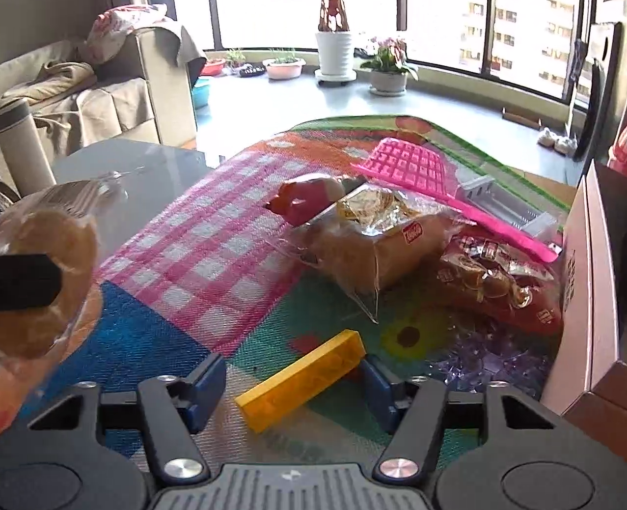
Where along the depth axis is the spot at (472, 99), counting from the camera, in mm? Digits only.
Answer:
2379
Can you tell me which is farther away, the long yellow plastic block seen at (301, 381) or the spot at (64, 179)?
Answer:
spot at (64, 179)
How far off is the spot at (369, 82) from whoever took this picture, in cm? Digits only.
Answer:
250.5
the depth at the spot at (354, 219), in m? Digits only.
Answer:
0.195
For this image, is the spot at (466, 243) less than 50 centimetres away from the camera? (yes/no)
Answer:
yes
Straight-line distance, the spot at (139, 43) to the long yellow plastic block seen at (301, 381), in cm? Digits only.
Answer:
150.4
